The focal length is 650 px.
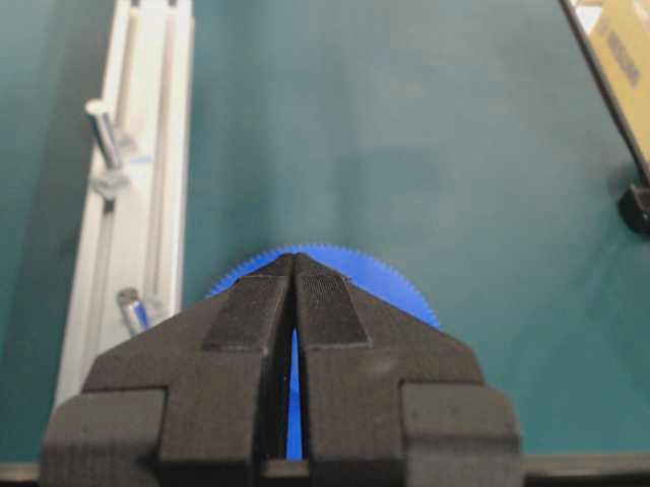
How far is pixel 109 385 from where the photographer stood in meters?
0.09

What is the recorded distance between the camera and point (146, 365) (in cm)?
9.3

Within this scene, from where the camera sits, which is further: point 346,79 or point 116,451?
point 346,79

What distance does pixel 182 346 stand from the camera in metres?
0.10

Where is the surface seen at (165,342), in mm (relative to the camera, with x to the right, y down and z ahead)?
(-23, 16, 101)

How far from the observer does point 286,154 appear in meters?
0.50

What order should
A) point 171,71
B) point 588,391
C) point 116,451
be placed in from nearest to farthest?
point 116,451 < point 588,391 < point 171,71

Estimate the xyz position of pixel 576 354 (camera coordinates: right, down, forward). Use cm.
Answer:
(17.1, 7.5, 41.8)

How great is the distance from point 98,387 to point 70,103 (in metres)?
0.48

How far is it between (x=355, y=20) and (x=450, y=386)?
1.842ft

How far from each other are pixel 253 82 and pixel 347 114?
85mm

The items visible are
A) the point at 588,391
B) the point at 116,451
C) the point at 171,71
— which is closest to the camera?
the point at 116,451

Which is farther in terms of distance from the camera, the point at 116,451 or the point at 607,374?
the point at 607,374

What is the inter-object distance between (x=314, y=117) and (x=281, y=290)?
0.41 m

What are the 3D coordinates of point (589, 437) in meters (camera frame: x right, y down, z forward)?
(0.167, 0.120, 0.387)

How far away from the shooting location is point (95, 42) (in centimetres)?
56.6

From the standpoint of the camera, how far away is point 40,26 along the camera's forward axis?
0.57 meters

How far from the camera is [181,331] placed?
0.11 m

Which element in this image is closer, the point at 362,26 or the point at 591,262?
the point at 591,262

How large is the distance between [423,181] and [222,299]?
387mm

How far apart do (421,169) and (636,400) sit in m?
0.22

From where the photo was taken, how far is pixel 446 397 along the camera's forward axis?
3.26 inches

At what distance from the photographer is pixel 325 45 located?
22.73 inches
